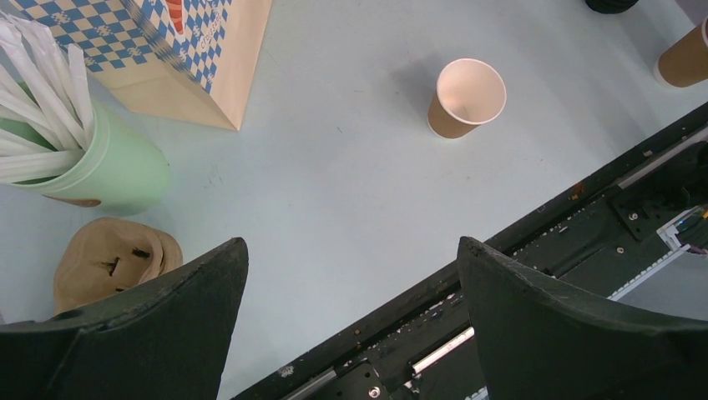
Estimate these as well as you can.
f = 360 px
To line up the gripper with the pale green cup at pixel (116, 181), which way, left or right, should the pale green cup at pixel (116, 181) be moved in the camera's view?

right

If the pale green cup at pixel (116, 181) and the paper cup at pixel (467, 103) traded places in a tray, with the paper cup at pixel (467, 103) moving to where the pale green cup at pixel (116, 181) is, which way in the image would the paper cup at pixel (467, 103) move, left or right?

left

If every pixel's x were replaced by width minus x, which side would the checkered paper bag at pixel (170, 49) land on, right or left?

right

